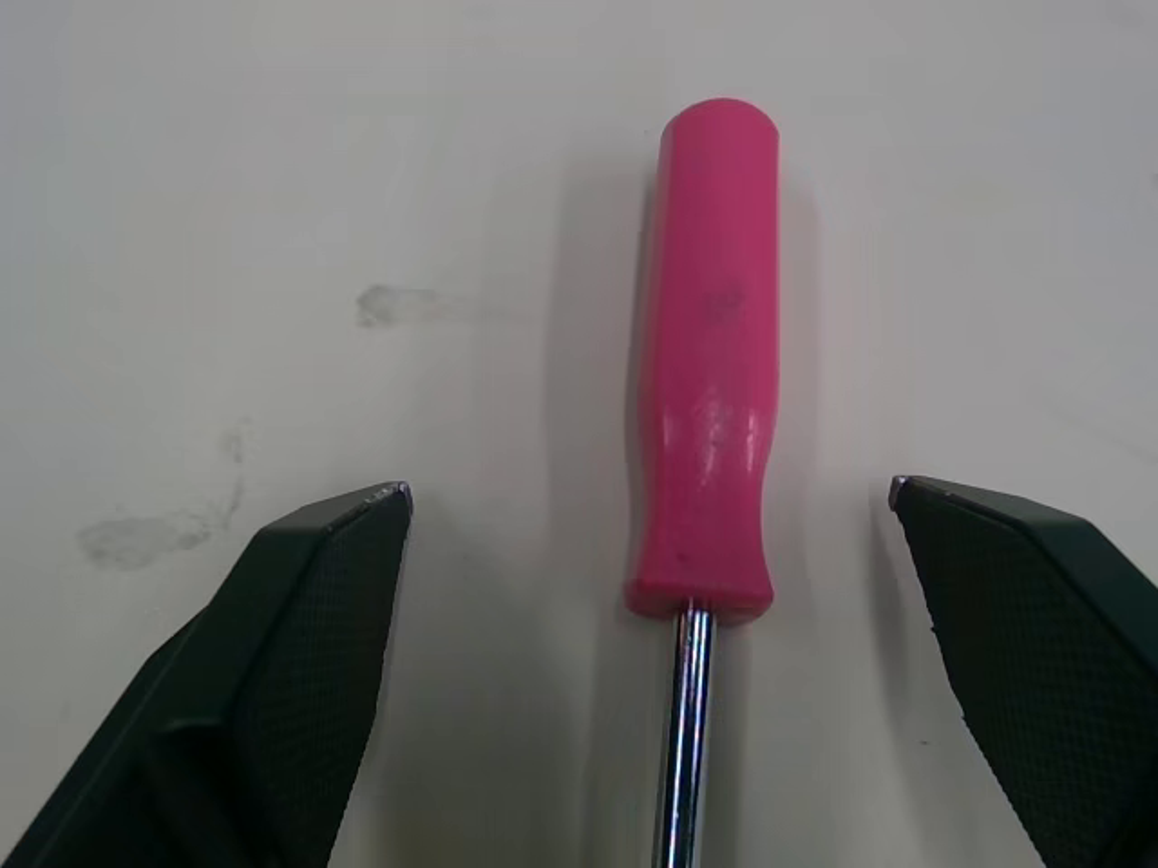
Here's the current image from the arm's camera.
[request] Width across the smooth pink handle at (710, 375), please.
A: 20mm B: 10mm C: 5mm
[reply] A
